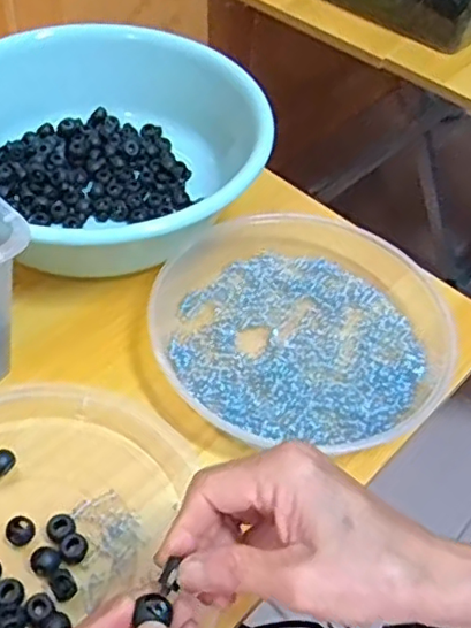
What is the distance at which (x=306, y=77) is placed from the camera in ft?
4.11

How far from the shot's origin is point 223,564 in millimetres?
297

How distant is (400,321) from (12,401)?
12.21 inches

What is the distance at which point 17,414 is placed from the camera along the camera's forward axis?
495 mm

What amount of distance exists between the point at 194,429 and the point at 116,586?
0.390 ft

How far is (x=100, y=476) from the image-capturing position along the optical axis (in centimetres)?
47.9

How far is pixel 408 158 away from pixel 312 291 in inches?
30.02

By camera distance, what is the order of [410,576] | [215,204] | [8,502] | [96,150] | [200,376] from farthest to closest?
[96,150], [215,204], [200,376], [8,502], [410,576]

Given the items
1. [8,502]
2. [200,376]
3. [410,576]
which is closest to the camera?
[410,576]

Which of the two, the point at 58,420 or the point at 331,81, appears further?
the point at 331,81

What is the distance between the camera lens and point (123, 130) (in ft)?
2.31

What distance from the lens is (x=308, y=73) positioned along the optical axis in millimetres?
1246

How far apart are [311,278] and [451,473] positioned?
1.932 ft

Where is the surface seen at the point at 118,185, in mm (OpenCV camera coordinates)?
(-111, -121, 650)

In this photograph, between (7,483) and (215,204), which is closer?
(7,483)

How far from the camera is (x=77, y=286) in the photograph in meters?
0.57

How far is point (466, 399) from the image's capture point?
1.10m

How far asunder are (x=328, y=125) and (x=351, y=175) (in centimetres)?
10.4

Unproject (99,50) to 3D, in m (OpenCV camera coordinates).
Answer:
(-0.130, -0.251, 0.651)

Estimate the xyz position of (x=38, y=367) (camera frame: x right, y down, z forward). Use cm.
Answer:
(-15.5, 4.1, 54.5)

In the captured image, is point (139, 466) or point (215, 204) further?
point (215, 204)

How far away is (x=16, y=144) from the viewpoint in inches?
26.15

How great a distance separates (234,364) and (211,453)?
76 mm
